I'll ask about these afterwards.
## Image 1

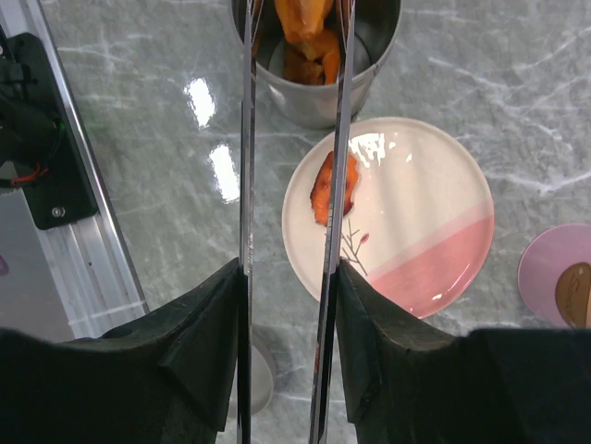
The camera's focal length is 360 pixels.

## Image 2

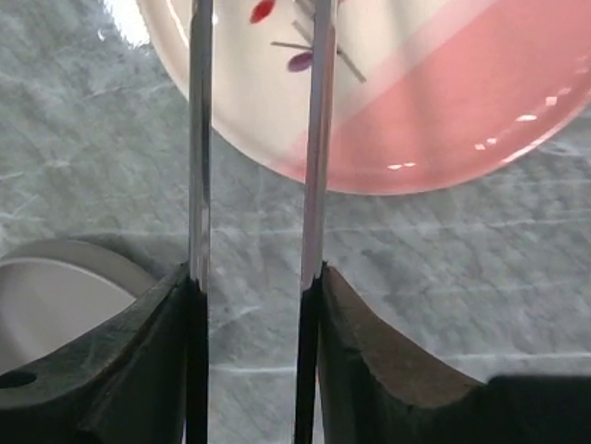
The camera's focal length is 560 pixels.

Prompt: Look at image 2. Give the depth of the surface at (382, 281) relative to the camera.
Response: 28cm

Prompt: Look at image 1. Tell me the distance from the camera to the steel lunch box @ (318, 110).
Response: 28cm

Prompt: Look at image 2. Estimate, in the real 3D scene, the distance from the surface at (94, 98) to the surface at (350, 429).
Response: 22cm

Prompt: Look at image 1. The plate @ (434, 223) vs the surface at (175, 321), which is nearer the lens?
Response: the surface at (175, 321)

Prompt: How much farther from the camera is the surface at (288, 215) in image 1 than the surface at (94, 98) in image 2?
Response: 13cm

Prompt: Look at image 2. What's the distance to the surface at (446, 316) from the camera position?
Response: 29cm

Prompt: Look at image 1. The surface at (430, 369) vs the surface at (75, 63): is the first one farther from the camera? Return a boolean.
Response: false

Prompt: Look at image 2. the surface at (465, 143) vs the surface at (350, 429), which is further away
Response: the surface at (465, 143)

